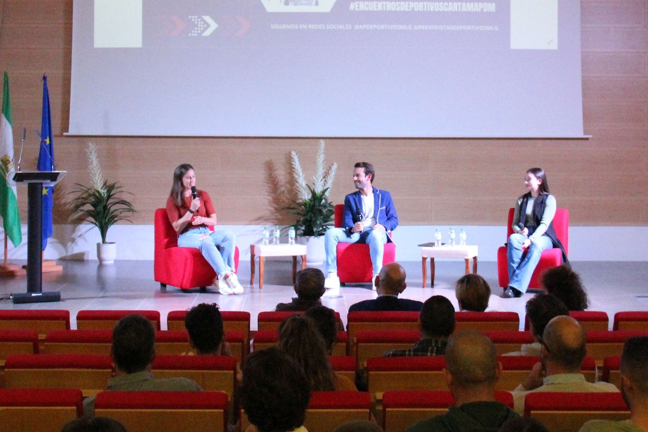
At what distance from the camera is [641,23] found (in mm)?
10535

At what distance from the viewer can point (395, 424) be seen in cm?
280

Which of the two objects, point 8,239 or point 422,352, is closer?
point 422,352

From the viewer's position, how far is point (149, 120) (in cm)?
1017

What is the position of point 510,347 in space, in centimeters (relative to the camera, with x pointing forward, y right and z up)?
(439, 85, -60)

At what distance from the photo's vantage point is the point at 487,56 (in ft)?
33.2

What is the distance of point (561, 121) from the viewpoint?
34.0 feet

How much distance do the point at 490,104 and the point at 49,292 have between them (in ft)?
16.5

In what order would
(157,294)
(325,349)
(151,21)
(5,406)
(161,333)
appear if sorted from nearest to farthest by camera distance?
1. (5,406)
2. (325,349)
3. (161,333)
4. (157,294)
5. (151,21)

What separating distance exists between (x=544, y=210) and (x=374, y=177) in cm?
233

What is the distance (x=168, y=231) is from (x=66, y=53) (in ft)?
9.56

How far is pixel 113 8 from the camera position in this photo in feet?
32.8

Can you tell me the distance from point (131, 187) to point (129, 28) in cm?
175

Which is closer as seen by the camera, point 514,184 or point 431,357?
point 431,357

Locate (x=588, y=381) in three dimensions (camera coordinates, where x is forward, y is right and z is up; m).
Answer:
(3.62, 0.99, -0.62)

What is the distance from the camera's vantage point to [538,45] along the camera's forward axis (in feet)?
33.3

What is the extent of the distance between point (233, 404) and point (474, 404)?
1132 mm

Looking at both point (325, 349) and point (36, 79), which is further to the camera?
point (36, 79)

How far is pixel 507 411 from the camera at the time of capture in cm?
254

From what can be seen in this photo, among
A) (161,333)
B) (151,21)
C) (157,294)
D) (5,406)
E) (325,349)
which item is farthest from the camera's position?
(151,21)

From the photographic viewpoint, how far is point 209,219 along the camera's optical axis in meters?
8.59

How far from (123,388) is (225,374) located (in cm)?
41

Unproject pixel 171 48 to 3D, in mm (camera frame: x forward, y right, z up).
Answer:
(10012, -1638, 1798)
